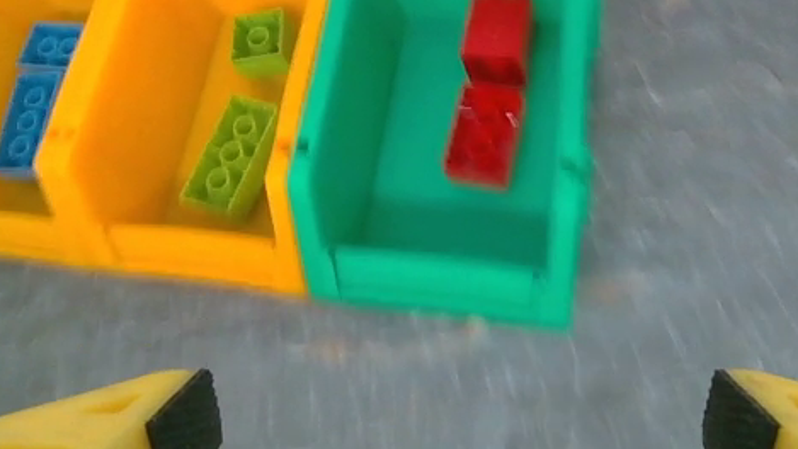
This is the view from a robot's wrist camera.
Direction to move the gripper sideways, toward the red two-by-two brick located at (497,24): right.
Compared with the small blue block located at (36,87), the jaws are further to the right in the image.
